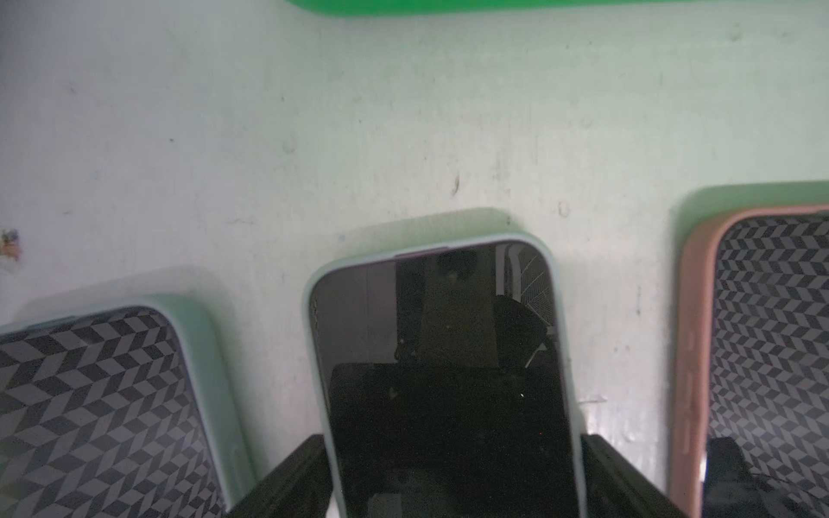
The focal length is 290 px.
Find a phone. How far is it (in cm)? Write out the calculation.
Location: (435, 326)
Edges: (319, 407), (568, 371)
Size in pixels = sqrt((568 - 319)^2 + (407 - 371)^2) = 252 px
Real size: about 7.1 cm
Distance from the camera = focal length * real size / size in pixels = 290 * 7.1 / 252 = 8.2 cm
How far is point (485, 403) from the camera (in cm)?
8.0
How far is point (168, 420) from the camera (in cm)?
8.9
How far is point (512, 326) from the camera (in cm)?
8.0
